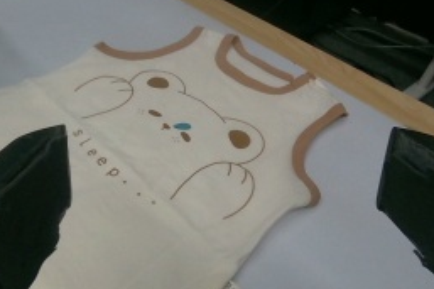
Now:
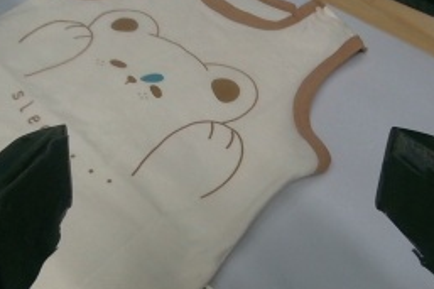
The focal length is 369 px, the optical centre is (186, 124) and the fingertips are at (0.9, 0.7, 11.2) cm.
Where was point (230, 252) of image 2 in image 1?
[247, 258]
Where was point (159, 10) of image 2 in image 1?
[185, 73]
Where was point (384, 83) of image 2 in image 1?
[361, 141]
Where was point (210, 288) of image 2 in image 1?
[232, 282]
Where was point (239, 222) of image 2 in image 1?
[253, 237]
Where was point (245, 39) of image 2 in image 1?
[254, 100]
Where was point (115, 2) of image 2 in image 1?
[150, 64]
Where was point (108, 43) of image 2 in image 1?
[146, 96]
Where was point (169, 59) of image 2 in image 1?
[195, 113]
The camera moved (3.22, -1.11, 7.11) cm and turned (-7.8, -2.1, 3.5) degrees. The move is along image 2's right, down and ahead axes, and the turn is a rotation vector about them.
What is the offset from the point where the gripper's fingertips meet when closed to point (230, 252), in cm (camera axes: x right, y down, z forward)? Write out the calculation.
Same point in image 1: (247, 258)
Lens distortion: small
Corrected for the turn = (247, 258) rotated by (7.8, 2.1, -3.5) degrees = (265, 200)
Shift in y = 200 − 252 = -52 px
Pixels from centre = 200 − 124 = 76 px
Depth = (focal length × move down − pixels from centre × move ahead) / shift = (369 × (-1.11) − 76 × 7.11) / (-52) = (-409.59 − 540.36) / (-52) = -949.95 / (-52) = 18.3 cm
Right of the camera = (x − centre x) × depth / focal length = (230 − 186) × 18.3 / 369 = 2.2 cm
Down from the camera = (y − centre y) × depth / focal length = (252 − 124) × 18.3 / 369 = 6.3 cm
From the fingertips = (right, down, depth) − fingertips = (2.2, 6.3, 18.3) − (0.9, 0.7, 11.2) = (1.3, 5.6, 7.1) cm
If I closed now, would that point be between the fingertips? no
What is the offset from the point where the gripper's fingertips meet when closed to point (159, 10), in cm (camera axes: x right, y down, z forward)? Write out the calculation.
Same point in image 1: (185, 73)
Lens distortion: small
Corrected for the turn = (185, 73) rotated by (7.8, 2.1, -3.5) degrees = (194, 20)
Shift in x = 194 − 159 = 35 px
Pixels from centre = 194 − 186 = 8 px
Depth = (focal length × move right − pixels from centre × move ahead) / shift = (369 × 3.22 − 8 × 7.11) / 35 = (1188.18 − 56.88) / 35 = 1131.3 / 35 = 32.3 cm
Right of the camera = (x − centre x) × depth / focal length = (159 − 186) × 32.3 / 369 = -2.4 cm
Down from the camera = (y − centre y) × depth / focal length = (10 − 124) × 32.3 / 369 = -10.0 cm
From the fingertips = (right, down, depth) − fingertips = (-2.4, -10.0, 32.3) − (0.9, 0.7, 11.2) = (-3.3, -10.7, 21.1) cm
If I closed now, would that point be between the fingertips? no
